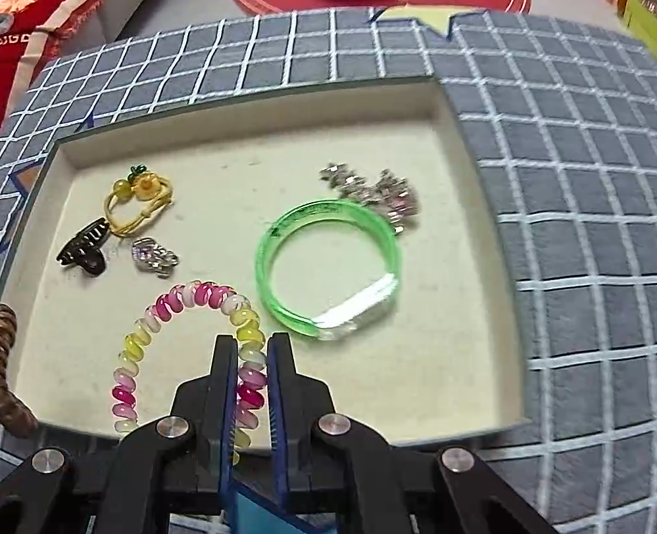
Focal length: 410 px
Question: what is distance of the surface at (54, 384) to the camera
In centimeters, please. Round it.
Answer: 19

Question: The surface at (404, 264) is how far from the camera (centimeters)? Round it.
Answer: 21

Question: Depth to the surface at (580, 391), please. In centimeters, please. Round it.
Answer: 17

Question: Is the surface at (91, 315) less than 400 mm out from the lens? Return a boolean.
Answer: true

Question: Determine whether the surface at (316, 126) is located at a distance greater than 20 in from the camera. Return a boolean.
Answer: false

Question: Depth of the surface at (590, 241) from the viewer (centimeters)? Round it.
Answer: 21

